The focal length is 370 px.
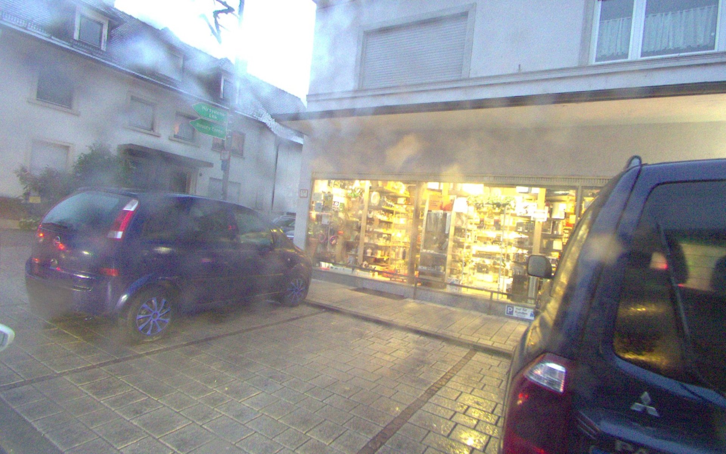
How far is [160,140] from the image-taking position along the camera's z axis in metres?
17.3

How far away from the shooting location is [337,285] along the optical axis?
28.1 feet

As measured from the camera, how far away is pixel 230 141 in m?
7.41

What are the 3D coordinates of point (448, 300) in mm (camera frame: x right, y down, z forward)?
(1697, 1234, 7524)

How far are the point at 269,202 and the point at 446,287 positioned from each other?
1529cm

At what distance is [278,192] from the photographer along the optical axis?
2155 centimetres

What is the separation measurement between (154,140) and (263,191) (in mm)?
6160

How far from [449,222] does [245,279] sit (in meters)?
4.64

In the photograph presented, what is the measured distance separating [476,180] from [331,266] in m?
3.94

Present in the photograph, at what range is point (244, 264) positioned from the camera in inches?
198

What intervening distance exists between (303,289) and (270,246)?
116cm

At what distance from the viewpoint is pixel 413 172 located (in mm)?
8130

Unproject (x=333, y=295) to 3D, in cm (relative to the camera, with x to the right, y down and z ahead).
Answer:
(-61, 110, 736)

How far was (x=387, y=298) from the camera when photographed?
7.89 m

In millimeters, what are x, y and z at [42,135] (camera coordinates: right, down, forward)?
(-11999, -3637, 13898)

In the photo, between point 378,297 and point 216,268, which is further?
point 378,297

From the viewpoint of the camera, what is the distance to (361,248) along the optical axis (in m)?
9.25

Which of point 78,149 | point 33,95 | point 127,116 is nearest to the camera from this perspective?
point 33,95

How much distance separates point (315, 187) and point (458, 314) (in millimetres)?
4773

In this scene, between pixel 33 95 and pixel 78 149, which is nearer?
pixel 33 95

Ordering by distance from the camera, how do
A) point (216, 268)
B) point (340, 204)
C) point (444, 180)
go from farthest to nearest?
point (340, 204)
point (444, 180)
point (216, 268)

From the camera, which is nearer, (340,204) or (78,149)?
(340,204)

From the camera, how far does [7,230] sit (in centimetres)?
1178
